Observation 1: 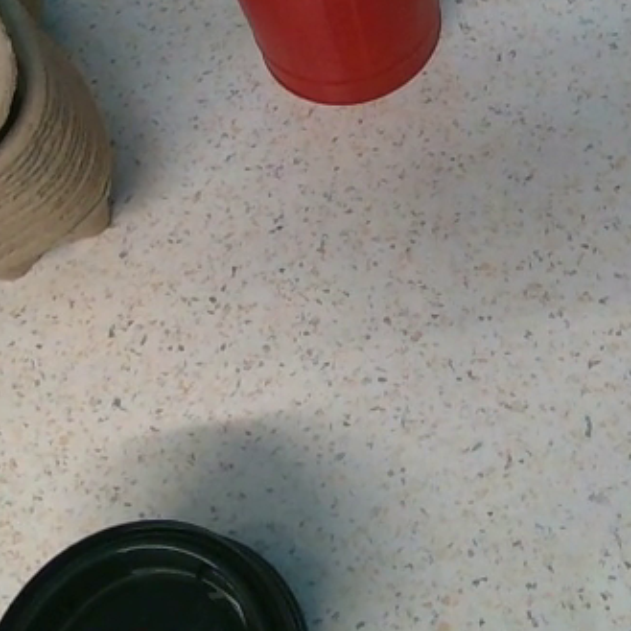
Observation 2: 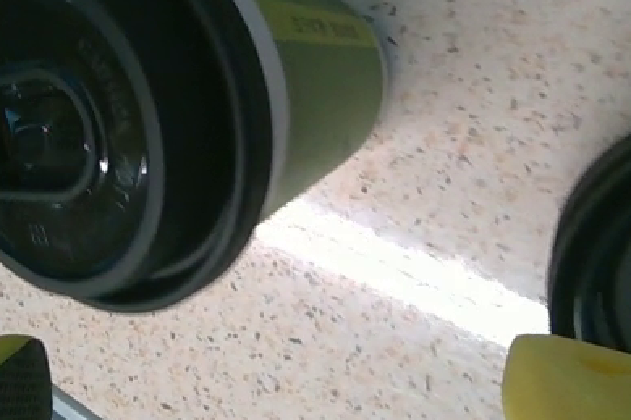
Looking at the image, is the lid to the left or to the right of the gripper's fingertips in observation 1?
Left
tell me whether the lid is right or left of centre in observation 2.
Left
